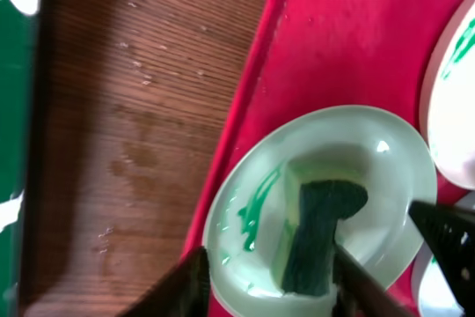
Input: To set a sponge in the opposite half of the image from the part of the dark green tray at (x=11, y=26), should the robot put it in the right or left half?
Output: Right.
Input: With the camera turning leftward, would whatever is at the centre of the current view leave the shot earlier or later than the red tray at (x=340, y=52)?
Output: Later.
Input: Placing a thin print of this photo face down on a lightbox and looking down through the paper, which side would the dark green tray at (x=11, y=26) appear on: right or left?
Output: Right.
